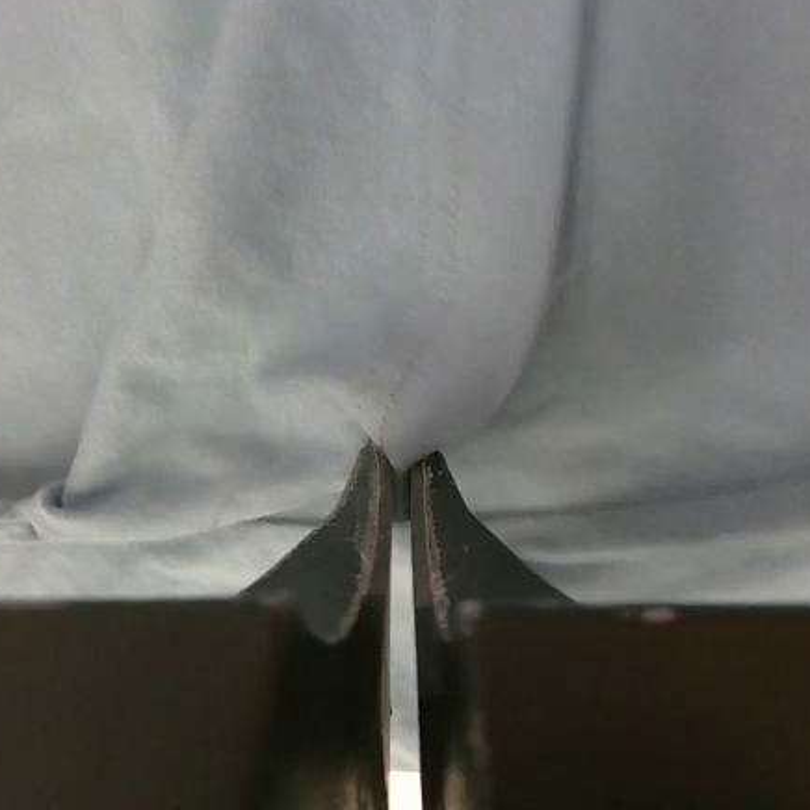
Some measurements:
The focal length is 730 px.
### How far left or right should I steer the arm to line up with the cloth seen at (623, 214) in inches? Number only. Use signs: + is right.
1.6

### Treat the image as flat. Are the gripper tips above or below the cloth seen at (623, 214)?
Below.

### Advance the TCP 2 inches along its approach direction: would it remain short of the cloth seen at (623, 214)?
Nope.

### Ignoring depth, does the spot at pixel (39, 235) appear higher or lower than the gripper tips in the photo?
Higher.

